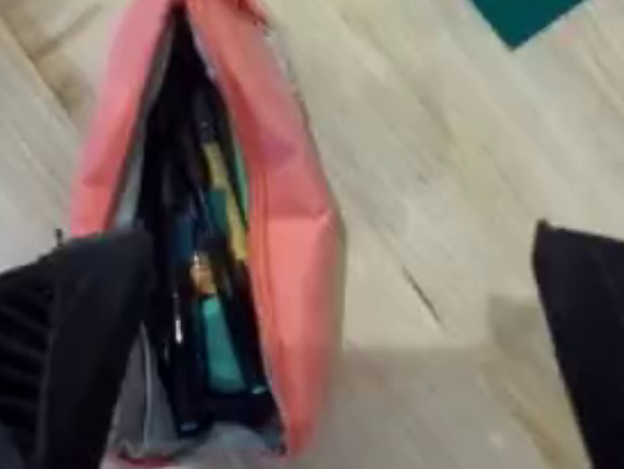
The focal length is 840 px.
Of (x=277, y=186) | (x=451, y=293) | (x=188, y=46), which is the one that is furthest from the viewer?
(x=451, y=293)

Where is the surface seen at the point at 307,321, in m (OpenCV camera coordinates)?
(-0.002, 0.033, 0.326)

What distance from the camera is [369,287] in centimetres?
40.5

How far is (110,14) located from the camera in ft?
1.386

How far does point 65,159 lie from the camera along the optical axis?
0.413 meters

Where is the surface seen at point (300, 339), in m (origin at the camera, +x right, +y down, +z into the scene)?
(-0.004, 0.040, 0.326)

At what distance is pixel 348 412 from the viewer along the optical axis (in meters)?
0.398

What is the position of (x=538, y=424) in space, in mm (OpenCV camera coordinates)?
(107, 89, 397)

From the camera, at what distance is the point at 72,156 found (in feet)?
1.357

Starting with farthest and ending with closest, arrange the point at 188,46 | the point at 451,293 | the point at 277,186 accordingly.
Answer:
1. the point at 451,293
2. the point at 188,46
3. the point at 277,186

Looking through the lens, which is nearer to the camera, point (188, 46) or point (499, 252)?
point (188, 46)

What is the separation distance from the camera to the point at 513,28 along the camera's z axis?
418 mm

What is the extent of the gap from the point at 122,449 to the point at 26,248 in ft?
0.432

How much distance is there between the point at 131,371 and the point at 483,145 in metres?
0.201

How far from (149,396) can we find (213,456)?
6.7cm

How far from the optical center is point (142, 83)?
0.324 metres

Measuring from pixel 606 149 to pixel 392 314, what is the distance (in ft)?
0.447

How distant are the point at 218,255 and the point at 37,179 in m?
0.107

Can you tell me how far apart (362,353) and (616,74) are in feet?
0.626

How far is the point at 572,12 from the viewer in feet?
1.384

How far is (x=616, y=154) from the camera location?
41.3cm

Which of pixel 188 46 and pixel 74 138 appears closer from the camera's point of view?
pixel 188 46
